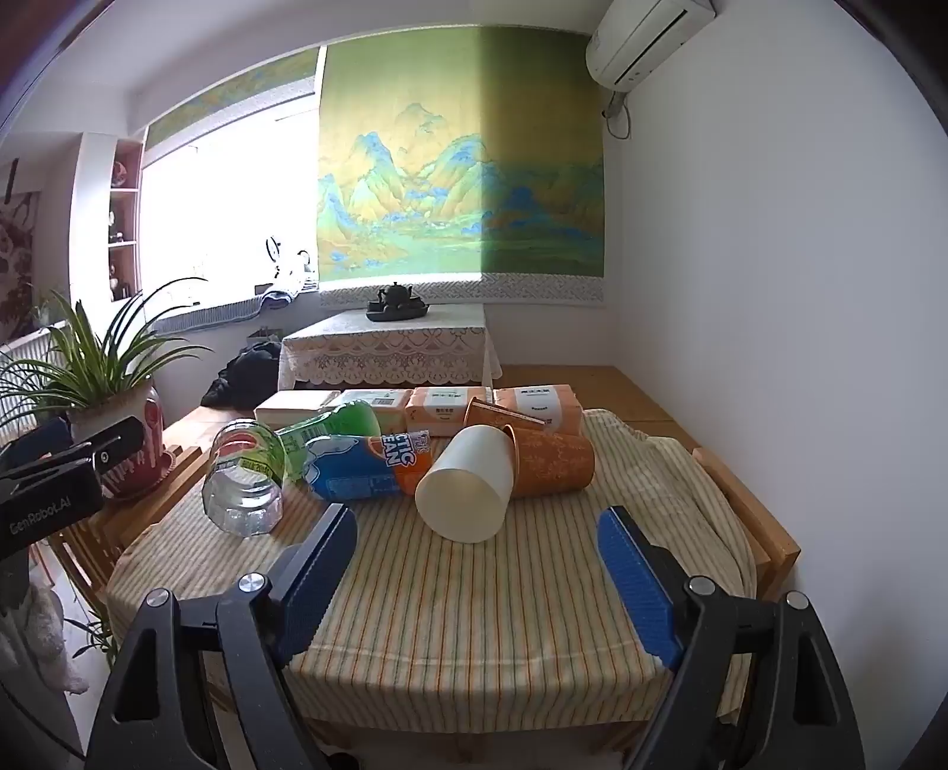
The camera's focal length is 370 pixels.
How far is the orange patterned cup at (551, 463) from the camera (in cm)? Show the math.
True size ≈ 5.8 cm
Endpoints: (548, 433), (555, 493)
Size in pixels = √((555 - 548)² + (493 - 433)²) = 60 px
Distance = focal length × true size / size in pixels = 370 × 5.8 / 60 = 35.8 cm
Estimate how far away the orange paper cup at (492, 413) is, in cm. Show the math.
True size ≈ 7.3 cm
Endpoints: (466, 411), (531, 416)
Size in pixels = √((531 - 466)² + (416 - 411)²) = 65 px
Distance = focal length × true size / size in pixels = 370 × 7.3 / 65 = 41.6 cm
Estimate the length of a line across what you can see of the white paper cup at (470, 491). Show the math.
True size ≈ 10.7 cm
Endpoints: (438, 533), (510, 439)
Size in pixels = √((510 - 438)² + (533 - 439)²) = 118 px
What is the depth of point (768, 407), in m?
0.721
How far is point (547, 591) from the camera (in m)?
0.245
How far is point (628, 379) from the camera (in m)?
1.687
